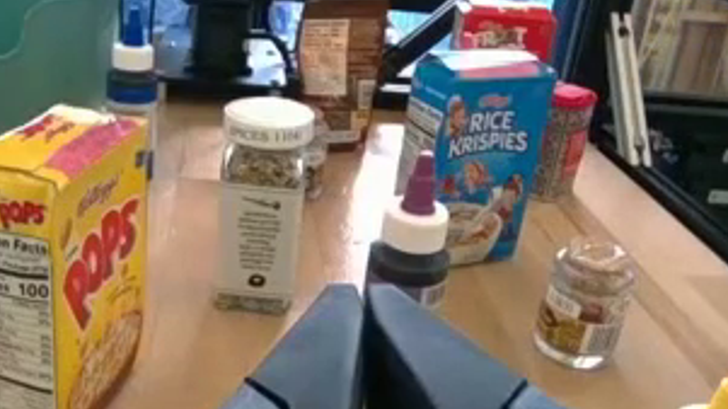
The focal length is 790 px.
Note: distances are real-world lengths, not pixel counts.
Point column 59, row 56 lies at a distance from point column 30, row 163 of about 30.5 cm.
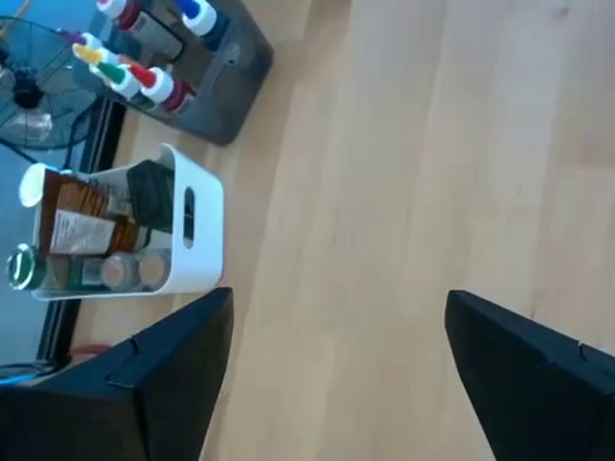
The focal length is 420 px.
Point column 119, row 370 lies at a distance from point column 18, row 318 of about 225.6 cm.
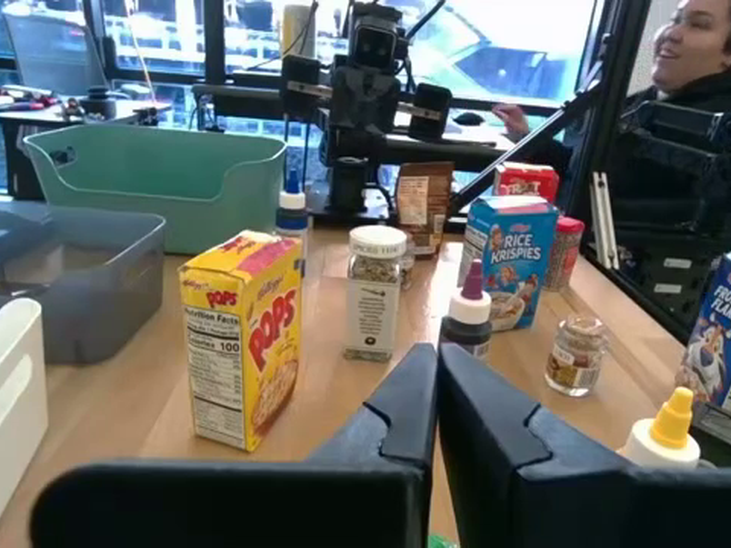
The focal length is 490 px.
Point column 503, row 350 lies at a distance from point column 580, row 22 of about 345.4 cm.
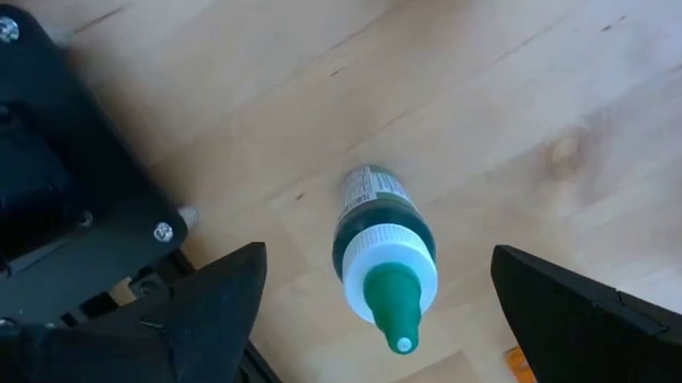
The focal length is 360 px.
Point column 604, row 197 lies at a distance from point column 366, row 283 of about 16.9 cm.
